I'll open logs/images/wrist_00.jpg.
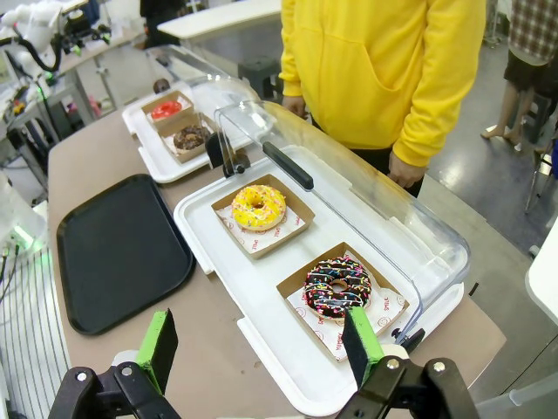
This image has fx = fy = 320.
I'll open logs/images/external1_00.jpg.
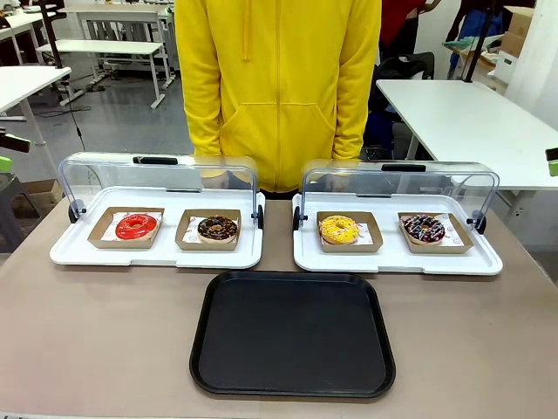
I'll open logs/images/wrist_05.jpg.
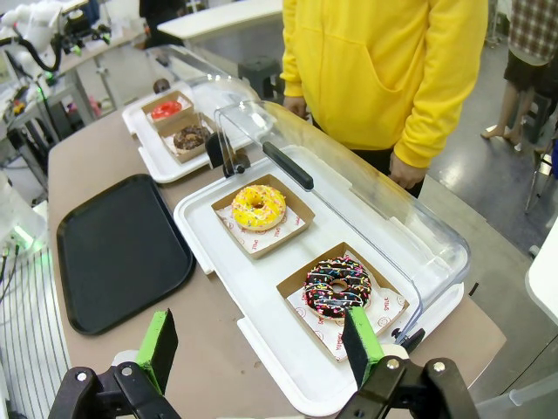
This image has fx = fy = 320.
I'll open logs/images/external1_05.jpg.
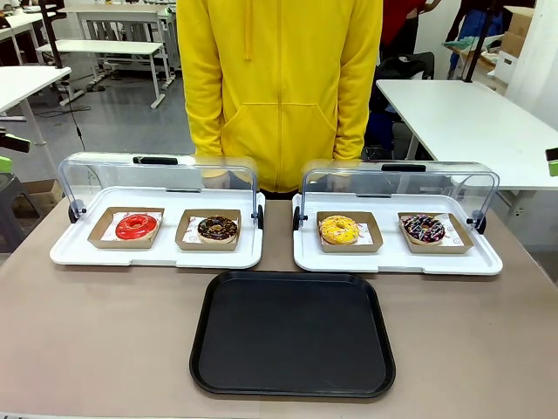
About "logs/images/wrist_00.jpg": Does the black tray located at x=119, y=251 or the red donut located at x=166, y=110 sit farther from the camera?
red donut

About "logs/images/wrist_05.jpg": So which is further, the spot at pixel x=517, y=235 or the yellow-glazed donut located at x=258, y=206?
spot at pixel x=517, y=235

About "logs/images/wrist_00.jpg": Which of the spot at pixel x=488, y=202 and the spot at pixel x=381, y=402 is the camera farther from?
spot at pixel x=488, y=202

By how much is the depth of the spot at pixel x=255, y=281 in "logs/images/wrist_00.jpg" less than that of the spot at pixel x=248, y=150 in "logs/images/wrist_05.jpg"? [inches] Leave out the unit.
8.4

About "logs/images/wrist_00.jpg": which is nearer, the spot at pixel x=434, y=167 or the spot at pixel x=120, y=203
spot at pixel x=120, y=203

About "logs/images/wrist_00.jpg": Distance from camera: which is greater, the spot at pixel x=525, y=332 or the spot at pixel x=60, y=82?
spot at pixel x=60, y=82

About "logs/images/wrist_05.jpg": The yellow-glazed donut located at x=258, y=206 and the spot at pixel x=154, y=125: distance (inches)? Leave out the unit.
16.7

